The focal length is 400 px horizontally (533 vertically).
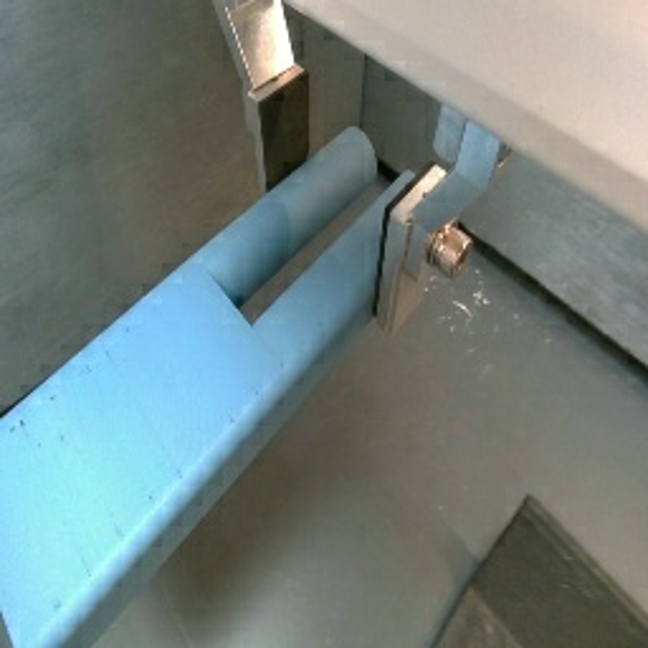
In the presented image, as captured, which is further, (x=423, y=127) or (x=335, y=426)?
(x=423, y=127)

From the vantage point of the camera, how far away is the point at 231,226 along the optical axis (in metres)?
0.138

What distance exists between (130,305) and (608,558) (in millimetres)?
275

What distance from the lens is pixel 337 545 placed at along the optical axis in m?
0.188

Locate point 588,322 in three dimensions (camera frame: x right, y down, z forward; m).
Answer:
(0.169, -0.001, 0.243)

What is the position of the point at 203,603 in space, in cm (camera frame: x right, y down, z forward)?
(-5.0, 9.4, 17.6)

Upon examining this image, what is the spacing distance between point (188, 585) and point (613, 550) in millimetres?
202

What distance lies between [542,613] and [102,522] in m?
0.166

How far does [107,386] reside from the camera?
0.353ft

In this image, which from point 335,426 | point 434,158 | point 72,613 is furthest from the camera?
point 434,158

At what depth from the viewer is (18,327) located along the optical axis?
0.212m

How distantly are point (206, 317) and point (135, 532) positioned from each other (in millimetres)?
47

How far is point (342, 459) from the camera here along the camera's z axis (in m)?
0.209

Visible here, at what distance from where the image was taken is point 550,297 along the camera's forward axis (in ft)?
0.861

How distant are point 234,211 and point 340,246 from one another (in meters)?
0.158

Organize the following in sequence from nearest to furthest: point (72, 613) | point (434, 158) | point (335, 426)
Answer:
point (72, 613), point (335, 426), point (434, 158)

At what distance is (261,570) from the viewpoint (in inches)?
7.19

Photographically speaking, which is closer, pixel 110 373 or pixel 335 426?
pixel 110 373

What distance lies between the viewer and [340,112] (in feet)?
1.032

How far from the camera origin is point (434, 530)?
192 mm

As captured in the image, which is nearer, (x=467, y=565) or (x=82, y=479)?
(x=82, y=479)

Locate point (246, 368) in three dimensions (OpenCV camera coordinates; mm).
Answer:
(-20, 10, 113)

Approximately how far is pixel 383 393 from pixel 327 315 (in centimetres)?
11.6
